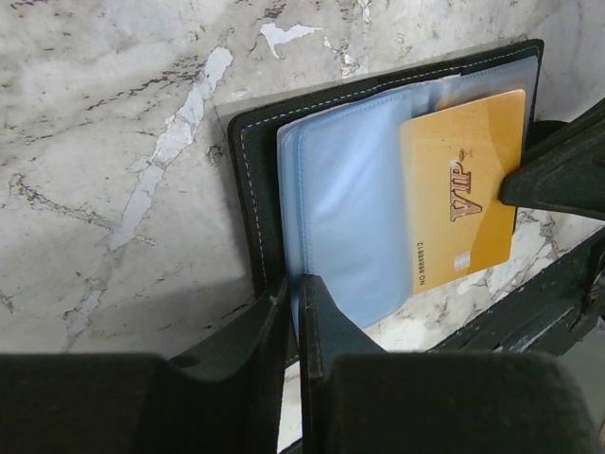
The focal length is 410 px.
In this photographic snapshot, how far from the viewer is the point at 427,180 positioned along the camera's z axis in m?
0.163

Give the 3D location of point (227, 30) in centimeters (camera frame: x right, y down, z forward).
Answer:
(-2.0, -5.3, 11.2)

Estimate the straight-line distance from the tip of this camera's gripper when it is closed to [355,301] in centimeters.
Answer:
3.1

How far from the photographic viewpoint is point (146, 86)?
106 mm

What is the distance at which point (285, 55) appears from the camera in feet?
0.404

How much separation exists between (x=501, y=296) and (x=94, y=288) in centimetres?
24.1

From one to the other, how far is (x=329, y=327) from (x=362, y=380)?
6.1cm

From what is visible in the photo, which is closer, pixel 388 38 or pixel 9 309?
pixel 9 309

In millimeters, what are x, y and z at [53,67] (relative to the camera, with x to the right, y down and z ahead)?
(-56, -36, 94)

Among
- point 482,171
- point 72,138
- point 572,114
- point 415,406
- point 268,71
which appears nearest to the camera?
point 415,406

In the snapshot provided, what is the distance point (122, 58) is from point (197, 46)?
0.019m

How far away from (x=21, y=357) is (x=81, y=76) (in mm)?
83

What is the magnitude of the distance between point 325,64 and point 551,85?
145 mm

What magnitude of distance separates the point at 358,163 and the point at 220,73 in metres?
0.054

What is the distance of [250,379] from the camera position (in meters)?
0.065

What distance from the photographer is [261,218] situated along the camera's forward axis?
131 millimetres

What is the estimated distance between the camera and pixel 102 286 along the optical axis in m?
0.118

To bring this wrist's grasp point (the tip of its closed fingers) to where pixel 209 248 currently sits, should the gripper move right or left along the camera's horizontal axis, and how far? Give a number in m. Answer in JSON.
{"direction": "left", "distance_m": 0.027}

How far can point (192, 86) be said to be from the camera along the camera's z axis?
112mm

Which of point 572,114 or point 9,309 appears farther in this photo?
point 572,114

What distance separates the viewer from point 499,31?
0.562 feet

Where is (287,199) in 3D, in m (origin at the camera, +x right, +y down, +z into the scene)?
(-0.005, -0.009, 0.130)

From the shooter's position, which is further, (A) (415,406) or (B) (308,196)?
(B) (308,196)

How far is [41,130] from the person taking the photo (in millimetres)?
97

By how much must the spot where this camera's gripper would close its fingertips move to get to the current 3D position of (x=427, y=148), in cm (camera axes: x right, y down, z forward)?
(5.1, -5.0, 0.7)

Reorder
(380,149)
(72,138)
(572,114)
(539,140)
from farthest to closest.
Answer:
(572,114) > (539,140) > (380,149) > (72,138)

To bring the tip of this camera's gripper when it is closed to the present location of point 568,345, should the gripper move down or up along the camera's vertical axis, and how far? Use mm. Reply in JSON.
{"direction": "down", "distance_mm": 91}
